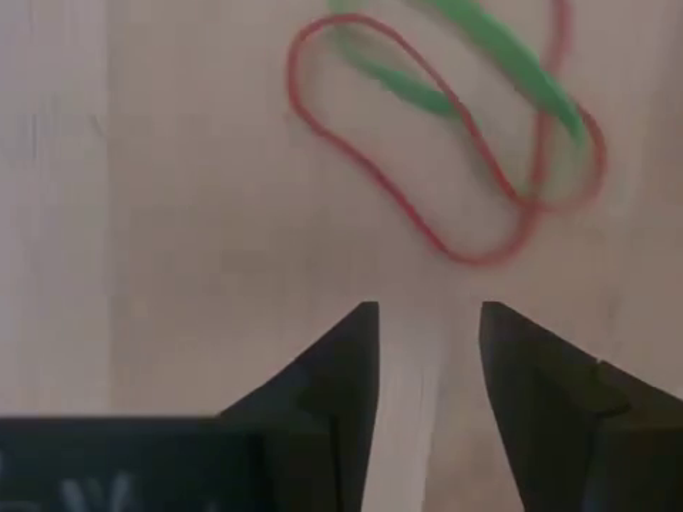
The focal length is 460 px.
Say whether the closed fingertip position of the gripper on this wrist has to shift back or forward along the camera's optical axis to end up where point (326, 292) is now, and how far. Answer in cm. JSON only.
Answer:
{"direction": "forward", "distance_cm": 2.0}

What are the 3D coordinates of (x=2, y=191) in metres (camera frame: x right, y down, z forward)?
(-0.087, -0.017, 0.126)

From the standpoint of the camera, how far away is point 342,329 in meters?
0.09

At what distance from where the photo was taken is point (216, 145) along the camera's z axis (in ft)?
0.40

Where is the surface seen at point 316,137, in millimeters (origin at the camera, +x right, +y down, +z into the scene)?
(-6, -31, 120)

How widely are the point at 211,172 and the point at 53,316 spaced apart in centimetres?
6.0

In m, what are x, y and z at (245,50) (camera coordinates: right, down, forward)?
(-0.024, -0.051, 0.117)

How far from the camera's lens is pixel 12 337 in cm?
13.4

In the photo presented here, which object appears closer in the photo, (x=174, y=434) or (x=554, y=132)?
(x=174, y=434)

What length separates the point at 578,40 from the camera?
113 millimetres

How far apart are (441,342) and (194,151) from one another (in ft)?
0.28

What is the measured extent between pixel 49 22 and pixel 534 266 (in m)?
0.14

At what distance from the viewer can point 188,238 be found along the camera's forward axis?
0.13 m

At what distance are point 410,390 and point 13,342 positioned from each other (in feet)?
0.36

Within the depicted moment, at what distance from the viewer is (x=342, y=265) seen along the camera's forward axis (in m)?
0.13

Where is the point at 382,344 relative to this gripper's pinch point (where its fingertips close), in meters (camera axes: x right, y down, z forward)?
(-0.007, 0.007, 0.022)

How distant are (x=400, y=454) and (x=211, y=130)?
0.346ft

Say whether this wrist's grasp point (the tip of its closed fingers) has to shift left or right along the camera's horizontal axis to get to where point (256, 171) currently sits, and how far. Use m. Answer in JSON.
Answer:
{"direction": "left", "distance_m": 0.041}

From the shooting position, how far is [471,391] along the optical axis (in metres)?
0.13

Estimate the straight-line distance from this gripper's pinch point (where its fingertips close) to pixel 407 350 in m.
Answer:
0.02

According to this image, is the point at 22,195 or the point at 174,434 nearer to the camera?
the point at 174,434

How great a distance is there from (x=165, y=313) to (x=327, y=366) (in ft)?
0.24

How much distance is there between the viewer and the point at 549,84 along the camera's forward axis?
0.12 metres

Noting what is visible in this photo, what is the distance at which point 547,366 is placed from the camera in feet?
0.24

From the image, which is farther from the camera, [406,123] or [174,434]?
[406,123]
